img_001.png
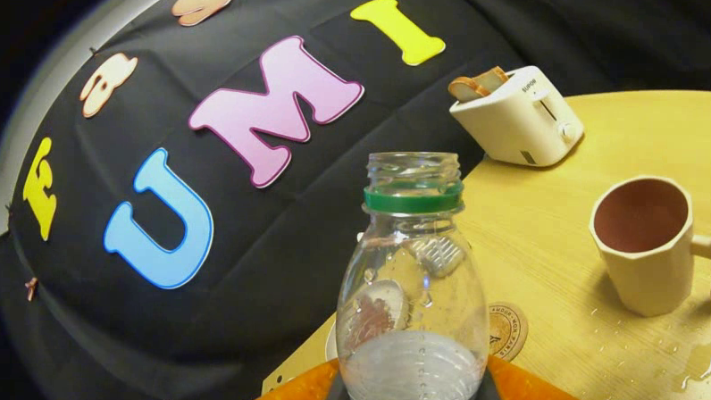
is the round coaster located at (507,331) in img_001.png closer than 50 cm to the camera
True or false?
True

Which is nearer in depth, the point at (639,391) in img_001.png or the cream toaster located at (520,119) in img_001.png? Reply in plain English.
The point at (639,391) in img_001.png is nearer.

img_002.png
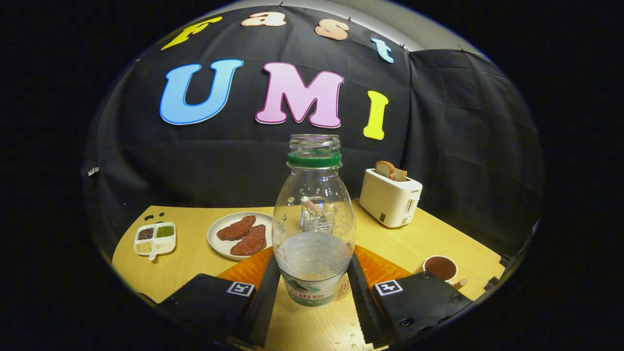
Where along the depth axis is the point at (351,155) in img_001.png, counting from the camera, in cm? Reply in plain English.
The camera is 63.6 cm from the point at (351,155) in img_001.png.

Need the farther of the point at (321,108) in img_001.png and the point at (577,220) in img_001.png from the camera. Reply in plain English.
The point at (321,108) in img_001.png is the farther one.

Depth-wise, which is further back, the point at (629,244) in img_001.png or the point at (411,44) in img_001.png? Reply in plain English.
That's the point at (411,44) in img_001.png.

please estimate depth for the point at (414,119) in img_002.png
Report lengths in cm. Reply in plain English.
About 83.9 cm from the camera.

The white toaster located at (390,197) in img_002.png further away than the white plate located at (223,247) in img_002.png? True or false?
True

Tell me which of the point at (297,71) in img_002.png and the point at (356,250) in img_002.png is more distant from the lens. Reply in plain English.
It's the point at (297,71) in img_002.png.

